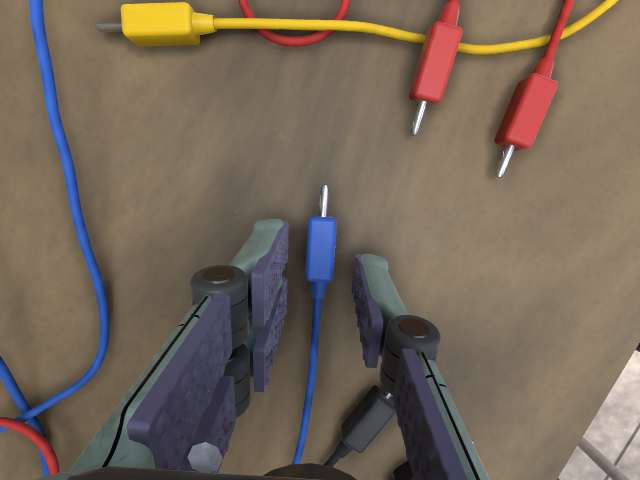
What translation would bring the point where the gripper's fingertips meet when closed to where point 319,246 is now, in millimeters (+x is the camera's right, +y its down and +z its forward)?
(0, -17, 13)

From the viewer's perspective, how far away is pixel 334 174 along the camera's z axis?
153 millimetres

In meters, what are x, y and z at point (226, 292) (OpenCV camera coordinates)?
(-0.024, 0.013, 0.086)

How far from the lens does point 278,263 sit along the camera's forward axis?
12.0 centimetres

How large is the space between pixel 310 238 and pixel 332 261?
0.01m

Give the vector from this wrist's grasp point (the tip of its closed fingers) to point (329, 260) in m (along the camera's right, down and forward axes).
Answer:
(0.004, -0.011, 0.014)

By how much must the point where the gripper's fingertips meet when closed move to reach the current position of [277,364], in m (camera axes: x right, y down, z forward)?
(-0.020, 0.040, 0.032)

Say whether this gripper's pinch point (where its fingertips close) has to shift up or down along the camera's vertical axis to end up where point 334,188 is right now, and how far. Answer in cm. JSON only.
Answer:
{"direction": "up", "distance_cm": 4.3}

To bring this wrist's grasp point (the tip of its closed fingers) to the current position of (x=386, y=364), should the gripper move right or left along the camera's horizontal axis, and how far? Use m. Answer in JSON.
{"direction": "right", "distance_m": 0.019}

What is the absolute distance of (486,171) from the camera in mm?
152

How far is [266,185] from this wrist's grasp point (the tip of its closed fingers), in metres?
0.06

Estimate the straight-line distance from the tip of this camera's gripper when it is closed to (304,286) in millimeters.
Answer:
28

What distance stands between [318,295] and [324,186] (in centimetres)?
4.7

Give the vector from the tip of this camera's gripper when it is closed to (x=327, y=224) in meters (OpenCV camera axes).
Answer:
(0.003, -0.027, 0.012)

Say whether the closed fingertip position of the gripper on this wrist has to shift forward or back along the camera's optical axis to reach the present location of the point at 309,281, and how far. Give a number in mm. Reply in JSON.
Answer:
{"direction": "forward", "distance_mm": 27}

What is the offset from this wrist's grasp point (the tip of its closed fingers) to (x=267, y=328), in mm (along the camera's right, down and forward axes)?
(-17, 10, -16)

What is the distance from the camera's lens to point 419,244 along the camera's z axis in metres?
0.16

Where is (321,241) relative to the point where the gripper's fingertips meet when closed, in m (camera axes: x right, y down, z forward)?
(0.001, -0.019, 0.013)

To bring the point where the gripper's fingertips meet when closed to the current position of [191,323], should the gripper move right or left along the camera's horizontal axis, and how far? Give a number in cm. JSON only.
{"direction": "left", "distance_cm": 2.7}
